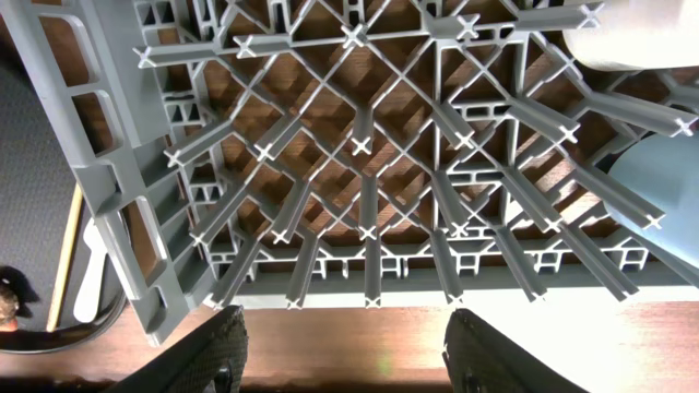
viewer distance to point (166,116) = 10.4in
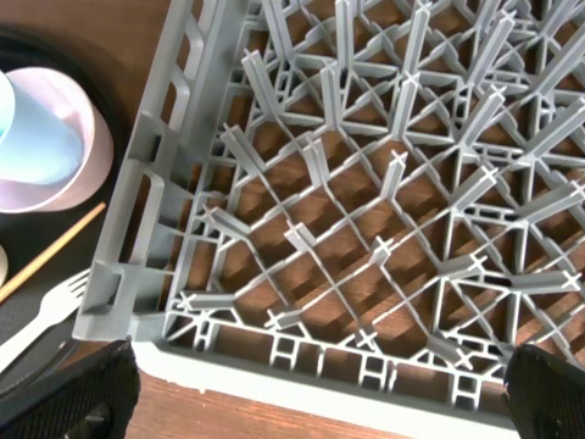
viewer distance to point (452,79) = 12.7in
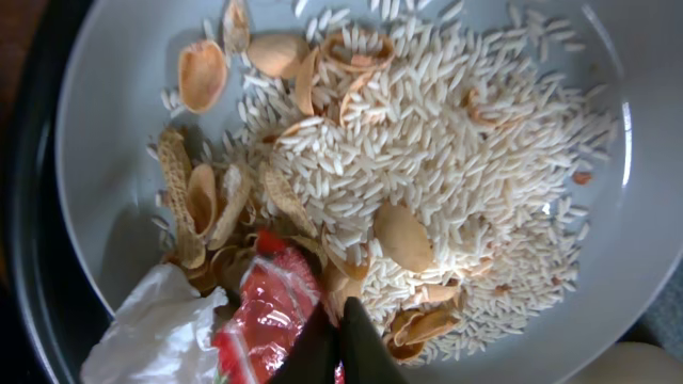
viewer distance to point (499,332) = 5.5in
